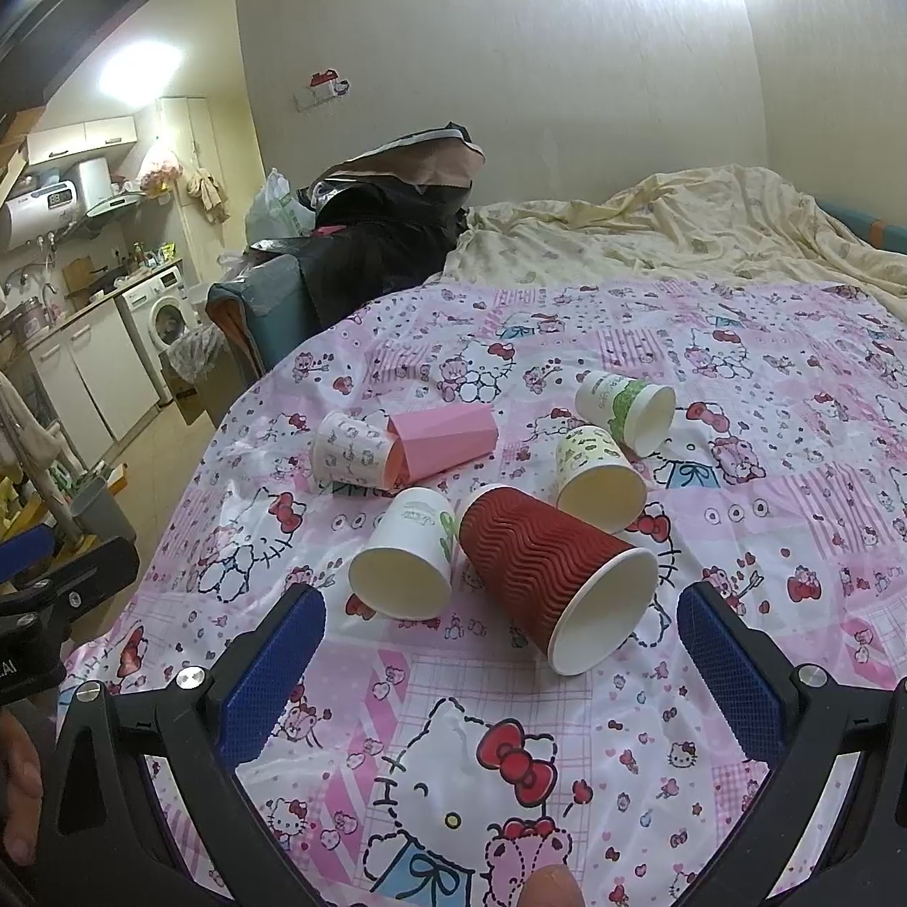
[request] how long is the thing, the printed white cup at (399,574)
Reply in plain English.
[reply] In real life, the printed white cup at (399,574) is about 94 mm long.
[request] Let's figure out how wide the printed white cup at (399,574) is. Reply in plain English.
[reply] The printed white cup at (399,574) is approximately 60 mm in width.
